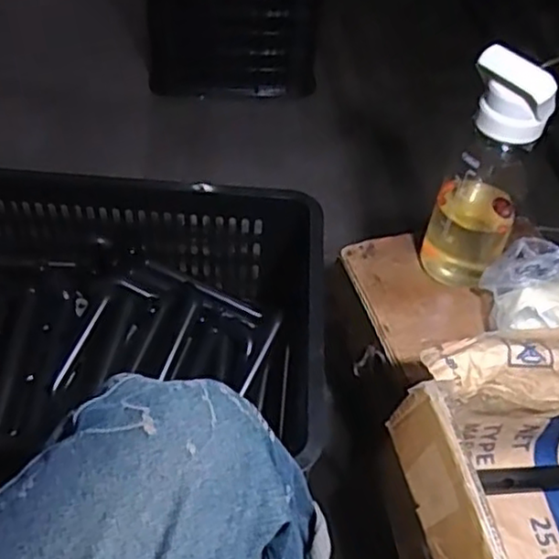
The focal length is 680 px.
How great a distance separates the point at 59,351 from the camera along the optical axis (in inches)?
30.76

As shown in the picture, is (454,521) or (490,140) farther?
(490,140)

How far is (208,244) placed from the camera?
0.891 m

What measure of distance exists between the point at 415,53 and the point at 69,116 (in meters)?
0.743

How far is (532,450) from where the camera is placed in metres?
0.678

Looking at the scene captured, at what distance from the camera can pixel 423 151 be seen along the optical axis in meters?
1.346

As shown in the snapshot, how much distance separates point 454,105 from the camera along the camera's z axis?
52.22 inches

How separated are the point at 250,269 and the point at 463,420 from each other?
37.0 cm

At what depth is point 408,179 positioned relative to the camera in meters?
1.345

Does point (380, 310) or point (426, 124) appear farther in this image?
point (426, 124)

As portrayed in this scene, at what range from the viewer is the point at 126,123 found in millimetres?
1472

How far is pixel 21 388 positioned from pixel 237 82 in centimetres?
87.7

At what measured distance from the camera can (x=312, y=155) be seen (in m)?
1.367

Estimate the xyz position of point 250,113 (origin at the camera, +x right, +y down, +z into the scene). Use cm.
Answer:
(-6.2, -35.0, 143.6)

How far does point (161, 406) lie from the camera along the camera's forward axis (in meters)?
0.465

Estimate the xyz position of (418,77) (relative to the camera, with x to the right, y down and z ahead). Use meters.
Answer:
(0.272, -0.397, 1.346)

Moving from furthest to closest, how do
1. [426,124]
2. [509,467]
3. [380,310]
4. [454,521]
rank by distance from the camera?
[426,124] → [380,310] → [509,467] → [454,521]

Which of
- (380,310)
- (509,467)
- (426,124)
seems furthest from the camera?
(426,124)

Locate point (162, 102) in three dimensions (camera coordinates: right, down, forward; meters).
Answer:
(-0.250, -0.378, 1.443)

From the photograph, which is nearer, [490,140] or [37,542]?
[37,542]

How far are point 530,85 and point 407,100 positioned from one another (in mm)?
743

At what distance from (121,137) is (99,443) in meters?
1.118

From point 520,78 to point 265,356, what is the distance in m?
0.402
